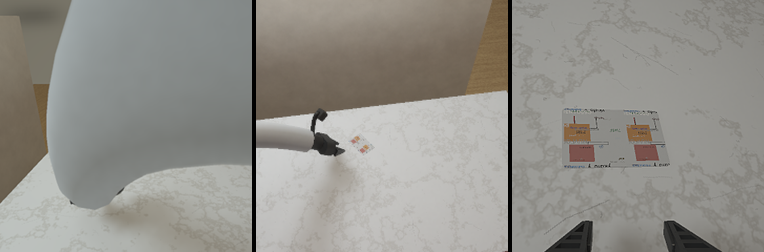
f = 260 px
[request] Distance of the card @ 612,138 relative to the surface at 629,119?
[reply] ~0.026 m
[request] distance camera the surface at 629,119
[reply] ~0.223 m
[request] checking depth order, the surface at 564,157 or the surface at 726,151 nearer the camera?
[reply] The surface at 564,157
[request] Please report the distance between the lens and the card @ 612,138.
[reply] ~0.208 m
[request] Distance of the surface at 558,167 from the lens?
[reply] ~0.183 m
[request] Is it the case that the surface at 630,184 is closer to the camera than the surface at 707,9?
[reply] Yep
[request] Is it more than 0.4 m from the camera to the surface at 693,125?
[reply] Nope
